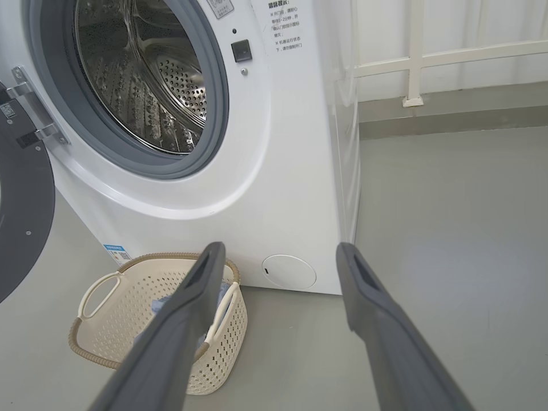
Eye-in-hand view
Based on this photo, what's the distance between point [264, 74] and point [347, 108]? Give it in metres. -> around 0.21 metres
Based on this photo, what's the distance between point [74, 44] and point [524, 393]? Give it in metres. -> around 0.87 metres
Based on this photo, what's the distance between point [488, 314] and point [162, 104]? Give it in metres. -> around 0.83 metres
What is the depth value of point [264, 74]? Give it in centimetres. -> around 34 centimetres
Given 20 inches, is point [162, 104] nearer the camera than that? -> nope
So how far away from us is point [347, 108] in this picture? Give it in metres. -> around 0.49 metres
